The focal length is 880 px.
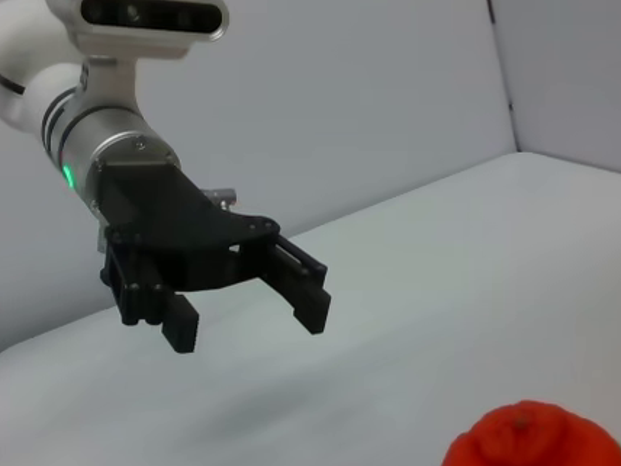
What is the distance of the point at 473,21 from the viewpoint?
3.022 feet

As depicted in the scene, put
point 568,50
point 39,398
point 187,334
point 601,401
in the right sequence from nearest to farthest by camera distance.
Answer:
point 187,334, point 601,401, point 39,398, point 568,50

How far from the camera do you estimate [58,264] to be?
2.828ft

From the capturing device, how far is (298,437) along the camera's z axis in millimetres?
547

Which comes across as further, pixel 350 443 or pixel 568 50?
pixel 568 50

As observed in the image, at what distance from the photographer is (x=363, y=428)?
0.536m

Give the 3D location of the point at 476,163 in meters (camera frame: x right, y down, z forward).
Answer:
(0.181, -0.076, 0.970)

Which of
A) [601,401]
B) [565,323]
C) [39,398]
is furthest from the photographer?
[39,398]

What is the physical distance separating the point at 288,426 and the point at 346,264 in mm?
260

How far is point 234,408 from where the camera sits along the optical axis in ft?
1.984

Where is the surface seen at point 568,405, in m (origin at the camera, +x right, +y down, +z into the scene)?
(0.145, 0.098, 0.501)

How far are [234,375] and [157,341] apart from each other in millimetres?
128

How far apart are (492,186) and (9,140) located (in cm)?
47.0

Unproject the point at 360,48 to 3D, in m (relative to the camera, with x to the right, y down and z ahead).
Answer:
(0.050, -0.185, 0.895)

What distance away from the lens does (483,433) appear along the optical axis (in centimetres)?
38.1

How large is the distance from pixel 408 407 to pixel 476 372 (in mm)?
52

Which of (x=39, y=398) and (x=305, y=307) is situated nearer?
(x=305, y=307)

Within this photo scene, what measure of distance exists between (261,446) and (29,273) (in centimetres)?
40.1

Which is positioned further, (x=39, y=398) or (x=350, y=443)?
(x=39, y=398)

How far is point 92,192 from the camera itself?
1.544 ft

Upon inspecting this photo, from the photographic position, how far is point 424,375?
22.69 inches

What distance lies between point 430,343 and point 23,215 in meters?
0.432

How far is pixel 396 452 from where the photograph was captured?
503 millimetres
